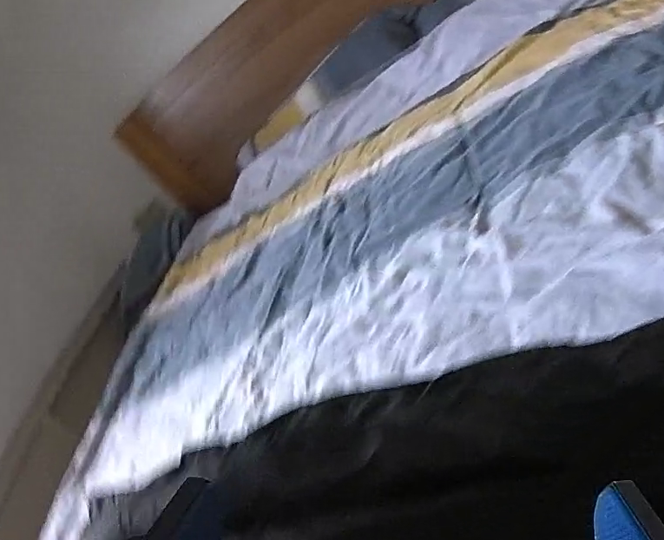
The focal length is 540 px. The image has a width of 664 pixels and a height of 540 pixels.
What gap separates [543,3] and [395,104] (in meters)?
0.422

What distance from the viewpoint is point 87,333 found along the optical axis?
71.64 inches

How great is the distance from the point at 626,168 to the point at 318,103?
1.106m

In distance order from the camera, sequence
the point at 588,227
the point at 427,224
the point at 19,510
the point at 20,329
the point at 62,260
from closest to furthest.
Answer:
1. the point at 588,227
2. the point at 427,224
3. the point at 19,510
4. the point at 20,329
5. the point at 62,260

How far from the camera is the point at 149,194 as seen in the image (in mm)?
1903

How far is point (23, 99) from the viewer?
1769 mm

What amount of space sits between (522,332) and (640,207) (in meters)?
0.166

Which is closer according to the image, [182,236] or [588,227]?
[588,227]

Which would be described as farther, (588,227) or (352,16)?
(352,16)

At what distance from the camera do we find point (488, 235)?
0.574 metres

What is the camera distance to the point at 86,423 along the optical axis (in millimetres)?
1641

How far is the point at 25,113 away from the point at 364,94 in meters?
1.391

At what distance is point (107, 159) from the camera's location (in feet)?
6.076

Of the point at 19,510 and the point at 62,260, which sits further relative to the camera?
the point at 62,260

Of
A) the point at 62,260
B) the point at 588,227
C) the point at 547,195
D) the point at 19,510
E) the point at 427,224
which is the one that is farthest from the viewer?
the point at 62,260

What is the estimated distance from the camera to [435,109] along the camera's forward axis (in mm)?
1076

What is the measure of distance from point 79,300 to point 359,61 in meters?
1.301

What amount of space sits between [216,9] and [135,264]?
90.7 cm

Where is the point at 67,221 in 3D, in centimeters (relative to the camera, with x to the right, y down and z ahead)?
(-106.7, -21.9, 196.4)

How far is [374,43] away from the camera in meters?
1.387

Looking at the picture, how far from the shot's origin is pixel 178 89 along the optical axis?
5.434 ft

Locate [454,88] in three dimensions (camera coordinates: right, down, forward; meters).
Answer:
(0.253, -0.398, 1.096)

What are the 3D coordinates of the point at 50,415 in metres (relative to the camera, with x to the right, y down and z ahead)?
(-0.941, 0.437, 1.541)
